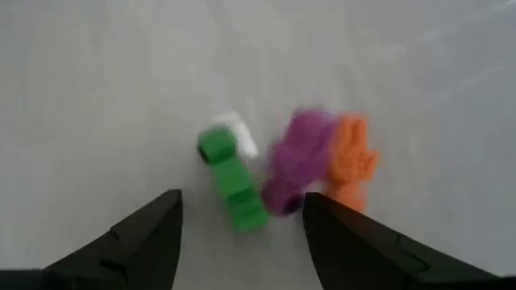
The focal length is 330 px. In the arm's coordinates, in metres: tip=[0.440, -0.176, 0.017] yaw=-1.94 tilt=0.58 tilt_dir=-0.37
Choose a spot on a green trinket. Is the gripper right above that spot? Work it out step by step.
Green trinket: pixel (230, 179)
Spot straight below the gripper: (243, 204)
Gap right in the picture ≈ -0.005 m
Gap up in the picture ≈ 0.007 m
Picture right, in the arm's axes = (cos(yaw), sin(yaw)) = (cos(-1.94), sin(-1.94)) = (-0.361, -0.933)
Picture up, in the arm's axes = (-sin(yaw), cos(yaw)) = (0.933, -0.361)
Move = gap right · picture right + gap up · picture up = -0.005 · (-0.361, -0.933) + 0.007 · (0.933, -0.361) = (0.008, 0.002) m
New position = tip + move = (0.440, -0.176) + (0.008, 0.002) = (0.448, -0.174) m
Length of the move = √(0.008² + 0.002²) = 0.008 m
Lined up (within 0.02 m)? 0.008 < 0.02, so yes
